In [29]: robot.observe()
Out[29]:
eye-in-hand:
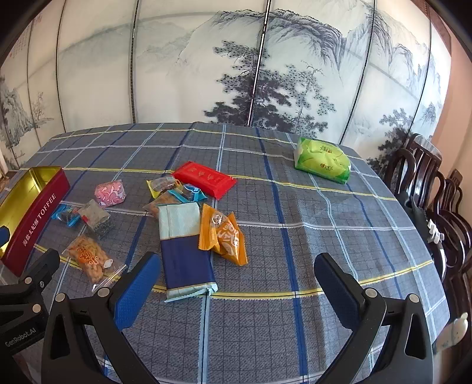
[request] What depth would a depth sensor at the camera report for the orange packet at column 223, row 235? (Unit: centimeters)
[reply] ~20.6 centimetres
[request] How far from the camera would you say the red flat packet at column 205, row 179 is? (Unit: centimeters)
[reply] ~31.0 centimetres
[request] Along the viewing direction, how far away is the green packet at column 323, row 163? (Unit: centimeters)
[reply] ~36.8 centimetres
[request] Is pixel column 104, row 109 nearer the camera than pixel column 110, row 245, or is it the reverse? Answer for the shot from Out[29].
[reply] pixel column 110, row 245
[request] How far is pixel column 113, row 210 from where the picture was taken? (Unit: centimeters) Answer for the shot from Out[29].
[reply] ~24.5 centimetres
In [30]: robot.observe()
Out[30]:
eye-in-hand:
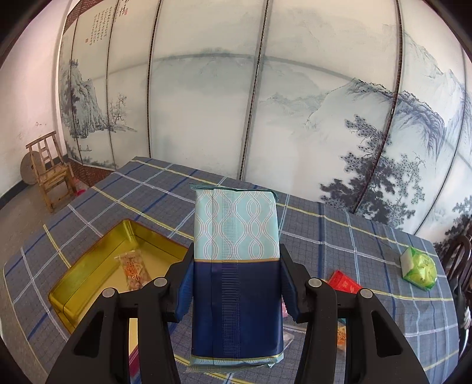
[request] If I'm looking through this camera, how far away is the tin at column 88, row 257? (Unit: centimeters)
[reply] ~22.8 centimetres
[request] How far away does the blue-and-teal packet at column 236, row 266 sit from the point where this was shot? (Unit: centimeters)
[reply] ~9.6 centimetres
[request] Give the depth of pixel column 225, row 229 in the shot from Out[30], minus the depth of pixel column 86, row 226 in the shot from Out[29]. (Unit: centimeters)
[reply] -10.5 centimetres
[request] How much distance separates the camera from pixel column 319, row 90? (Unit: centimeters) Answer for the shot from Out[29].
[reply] ~60.2 centimetres
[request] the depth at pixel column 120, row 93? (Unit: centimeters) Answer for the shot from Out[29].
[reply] ~55.2 centimetres
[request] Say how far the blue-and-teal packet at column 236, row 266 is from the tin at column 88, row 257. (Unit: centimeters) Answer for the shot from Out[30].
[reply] ~29.9 centimetres
